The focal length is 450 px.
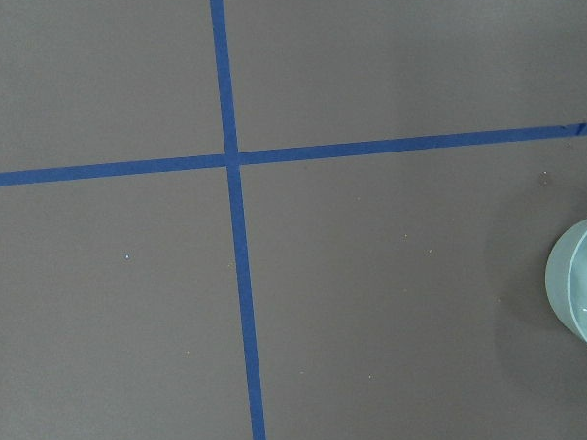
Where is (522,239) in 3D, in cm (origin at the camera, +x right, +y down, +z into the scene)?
(18.6, 1.6, 36.9)

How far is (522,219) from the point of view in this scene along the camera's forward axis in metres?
0.37

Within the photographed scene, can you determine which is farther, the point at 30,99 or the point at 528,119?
the point at 528,119

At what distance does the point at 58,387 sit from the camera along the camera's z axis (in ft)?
1.14

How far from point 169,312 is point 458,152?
26.2 centimetres

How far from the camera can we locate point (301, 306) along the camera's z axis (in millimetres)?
358

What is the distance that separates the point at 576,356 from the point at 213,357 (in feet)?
0.97

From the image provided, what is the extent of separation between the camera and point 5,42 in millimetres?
344

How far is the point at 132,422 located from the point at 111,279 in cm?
11.3

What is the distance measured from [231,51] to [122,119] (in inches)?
3.94

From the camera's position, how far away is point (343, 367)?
0.36 meters

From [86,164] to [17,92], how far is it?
0.08 metres

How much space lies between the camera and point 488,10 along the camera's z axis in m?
0.37

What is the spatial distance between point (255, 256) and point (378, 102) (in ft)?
0.52

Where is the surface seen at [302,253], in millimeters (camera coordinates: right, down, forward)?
(7, 26, 358)

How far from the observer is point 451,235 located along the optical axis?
1.197 feet

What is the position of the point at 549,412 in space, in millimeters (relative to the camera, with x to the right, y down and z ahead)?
(210, 158, 370)

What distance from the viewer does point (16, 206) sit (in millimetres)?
345

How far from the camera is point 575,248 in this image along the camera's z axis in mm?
334
